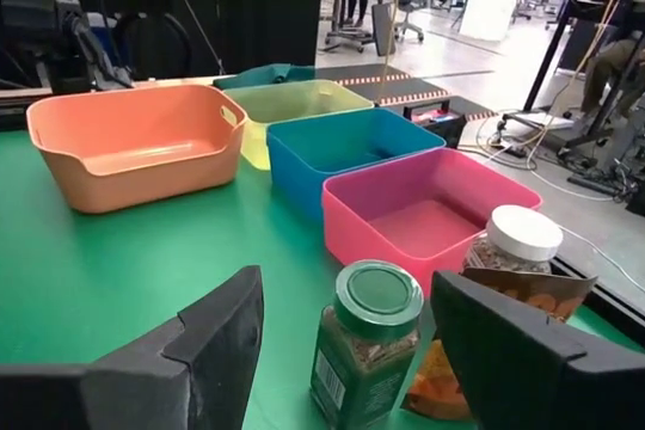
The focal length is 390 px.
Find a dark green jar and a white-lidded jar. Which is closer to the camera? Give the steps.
Dark green jar: pixel (363, 346), depth ≈ 19.2 cm
White-lidded jar: pixel (515, 239), depth ≈ 24.4 cm
Compare the depths: 19.2 < 24.4
Answer: dark green jar
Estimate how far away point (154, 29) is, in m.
1.299
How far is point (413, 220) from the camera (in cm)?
43.2
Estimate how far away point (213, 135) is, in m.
0.516
